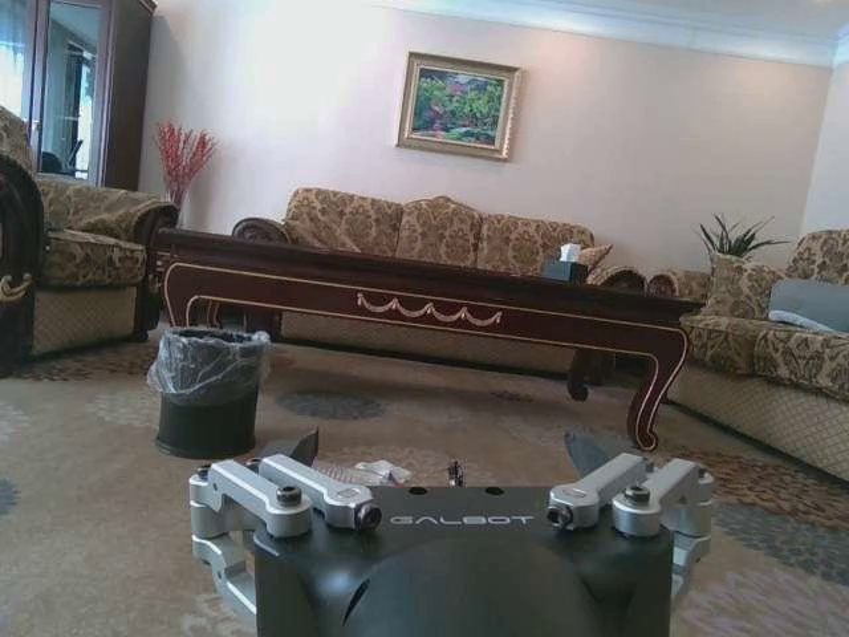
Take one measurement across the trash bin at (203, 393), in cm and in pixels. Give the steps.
Real size ≈ 20.9 cm
Endpoints: (157, 391), (256, 397)
Size in pixels = sqrt((256 - 157)^2 + (397 - 391)^2) = 99 px
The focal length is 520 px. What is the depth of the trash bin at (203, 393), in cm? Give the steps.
Depth = focal length * real size / size in pixels = 520 * 20.9 / 99 = 109.8 cm
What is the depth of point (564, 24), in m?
3.518
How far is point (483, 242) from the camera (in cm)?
334.6
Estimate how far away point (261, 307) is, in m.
1.518
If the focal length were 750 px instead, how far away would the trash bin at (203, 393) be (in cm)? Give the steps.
Depth = focal length * real size / size in pixels = 750 * 20.9 / 99 = 158.3 cm
